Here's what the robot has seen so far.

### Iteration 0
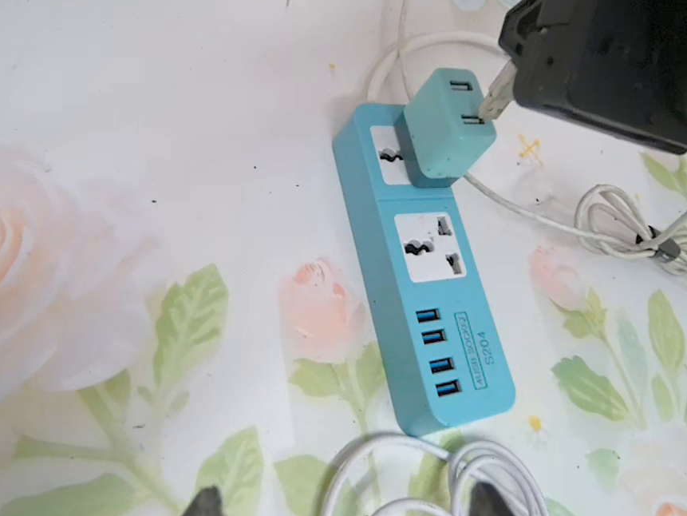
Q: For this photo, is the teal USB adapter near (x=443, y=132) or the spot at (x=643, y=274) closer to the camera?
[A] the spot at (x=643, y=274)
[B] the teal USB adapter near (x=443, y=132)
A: [B] the teal USB adapter near (x=443, y=132)
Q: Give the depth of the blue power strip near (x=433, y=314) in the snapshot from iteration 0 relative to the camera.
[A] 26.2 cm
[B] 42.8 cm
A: [A] 26.2 cm
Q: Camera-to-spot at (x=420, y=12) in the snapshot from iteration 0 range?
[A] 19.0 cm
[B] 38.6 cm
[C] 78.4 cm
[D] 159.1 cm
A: [B] 38.6 cm

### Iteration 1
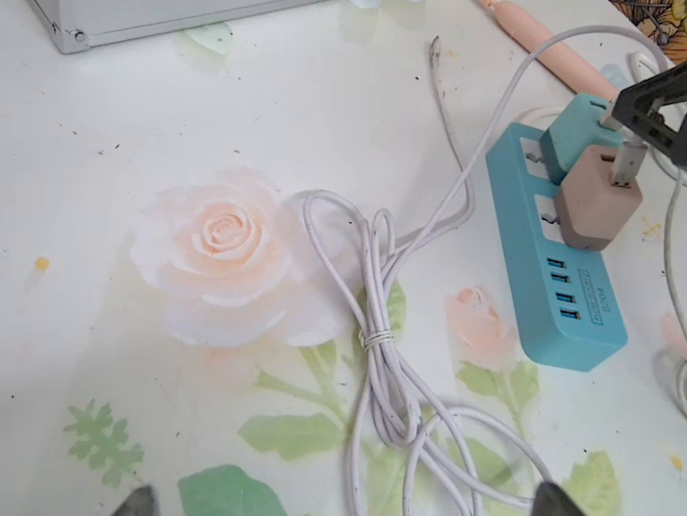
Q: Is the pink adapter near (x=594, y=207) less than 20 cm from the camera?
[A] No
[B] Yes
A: [A] No
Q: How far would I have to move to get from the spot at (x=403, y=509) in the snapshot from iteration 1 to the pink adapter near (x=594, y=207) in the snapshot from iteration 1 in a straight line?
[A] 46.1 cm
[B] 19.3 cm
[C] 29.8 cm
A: [B] 19.3 cm

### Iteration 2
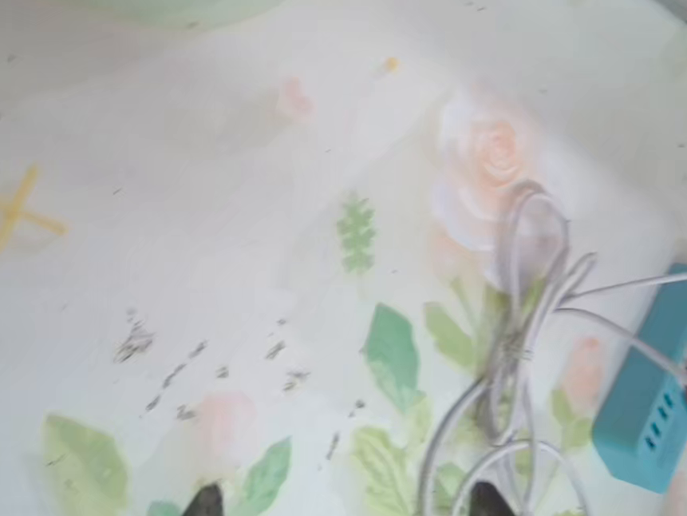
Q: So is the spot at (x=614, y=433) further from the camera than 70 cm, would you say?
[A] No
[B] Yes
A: [A] No
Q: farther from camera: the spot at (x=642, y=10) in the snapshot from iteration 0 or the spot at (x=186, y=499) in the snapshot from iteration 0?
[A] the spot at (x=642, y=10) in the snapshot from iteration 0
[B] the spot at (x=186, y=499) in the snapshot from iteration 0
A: [B] the spot at (x=186, y=499) in the snapshot from iteration 0
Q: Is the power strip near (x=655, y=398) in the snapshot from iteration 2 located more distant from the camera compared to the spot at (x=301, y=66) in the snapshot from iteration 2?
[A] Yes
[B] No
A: [A] Yes
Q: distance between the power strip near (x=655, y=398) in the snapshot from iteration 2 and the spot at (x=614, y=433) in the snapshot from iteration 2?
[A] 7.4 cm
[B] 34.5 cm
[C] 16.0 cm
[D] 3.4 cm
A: [D] 3.4 cm
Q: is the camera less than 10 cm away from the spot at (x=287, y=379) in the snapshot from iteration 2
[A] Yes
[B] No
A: [B] No
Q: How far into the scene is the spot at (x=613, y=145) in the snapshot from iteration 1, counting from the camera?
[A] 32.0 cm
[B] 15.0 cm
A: [A] 32.0 cm
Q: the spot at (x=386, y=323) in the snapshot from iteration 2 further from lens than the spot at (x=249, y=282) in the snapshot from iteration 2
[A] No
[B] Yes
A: [B] Yes
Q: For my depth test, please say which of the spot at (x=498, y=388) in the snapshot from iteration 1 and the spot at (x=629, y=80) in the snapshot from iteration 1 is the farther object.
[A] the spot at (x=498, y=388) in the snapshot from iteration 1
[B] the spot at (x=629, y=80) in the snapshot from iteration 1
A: [B] the spot at (x=629, y=80) in the snapshot from iteration 1
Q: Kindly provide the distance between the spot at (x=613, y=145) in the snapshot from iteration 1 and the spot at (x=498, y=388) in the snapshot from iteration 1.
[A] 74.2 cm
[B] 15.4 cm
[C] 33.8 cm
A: [B] 15.4 cm
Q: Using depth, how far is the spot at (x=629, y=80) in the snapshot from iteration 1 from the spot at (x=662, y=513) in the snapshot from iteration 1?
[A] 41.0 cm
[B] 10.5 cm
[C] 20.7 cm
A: [A] 41.0 cm
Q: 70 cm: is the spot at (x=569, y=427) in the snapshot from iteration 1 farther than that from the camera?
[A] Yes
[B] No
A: [B] No
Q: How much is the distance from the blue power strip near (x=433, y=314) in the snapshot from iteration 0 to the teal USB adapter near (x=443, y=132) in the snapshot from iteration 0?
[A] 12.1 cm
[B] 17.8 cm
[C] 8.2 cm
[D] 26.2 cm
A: [C] 8.2 cm
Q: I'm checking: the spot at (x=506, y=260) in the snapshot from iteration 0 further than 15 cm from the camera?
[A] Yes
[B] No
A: [A] Yes
